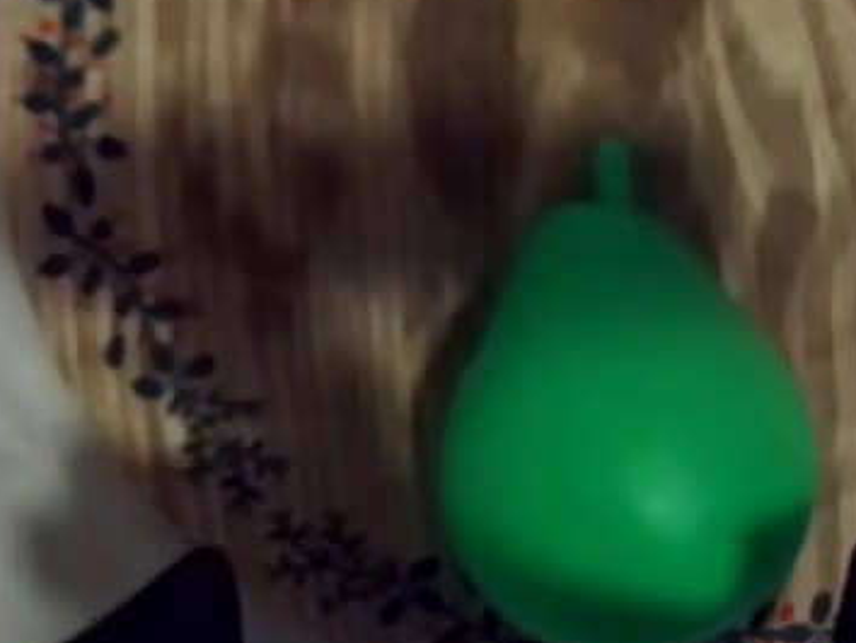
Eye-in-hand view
Seen from the camera, the pear lies at a depth of 15.5 centimetres.
The true width of the pear is 7.0 centimetres.
